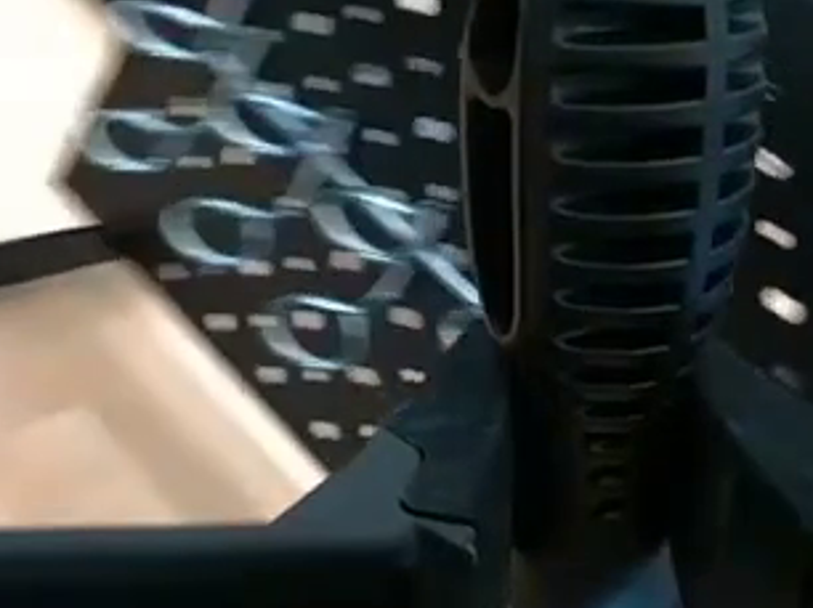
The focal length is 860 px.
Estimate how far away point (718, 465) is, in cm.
7.5
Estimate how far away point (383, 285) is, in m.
0.254
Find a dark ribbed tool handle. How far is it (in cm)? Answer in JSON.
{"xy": [615, 33], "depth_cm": 7.2}
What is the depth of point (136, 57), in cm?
28.3
